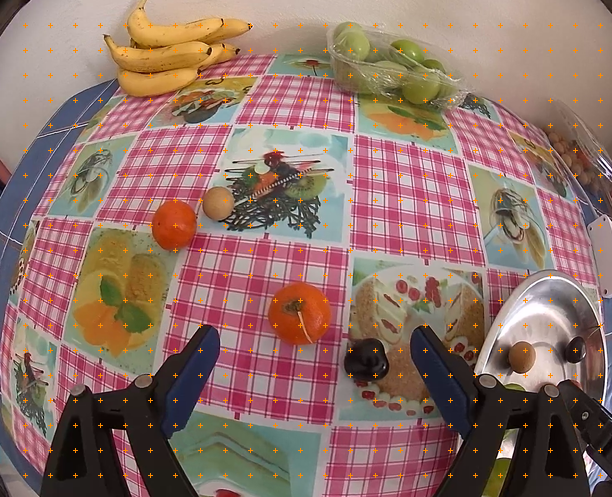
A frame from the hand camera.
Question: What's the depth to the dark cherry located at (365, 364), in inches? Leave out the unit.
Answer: 5.4

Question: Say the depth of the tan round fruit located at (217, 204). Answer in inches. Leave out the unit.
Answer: 7.1

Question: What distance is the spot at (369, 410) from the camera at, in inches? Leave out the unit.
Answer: 5.5

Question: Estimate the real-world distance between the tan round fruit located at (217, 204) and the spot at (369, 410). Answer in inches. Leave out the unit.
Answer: 7.1

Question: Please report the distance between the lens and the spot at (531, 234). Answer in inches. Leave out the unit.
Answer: 7.8

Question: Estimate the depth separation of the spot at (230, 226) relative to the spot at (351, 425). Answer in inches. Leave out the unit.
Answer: 2.3

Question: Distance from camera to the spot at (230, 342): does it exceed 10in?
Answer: No

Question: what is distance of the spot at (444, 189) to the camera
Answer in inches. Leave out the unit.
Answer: 8.4

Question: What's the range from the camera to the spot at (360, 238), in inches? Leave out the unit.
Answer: 7.5

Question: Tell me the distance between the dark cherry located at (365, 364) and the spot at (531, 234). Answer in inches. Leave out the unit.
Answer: 9.2

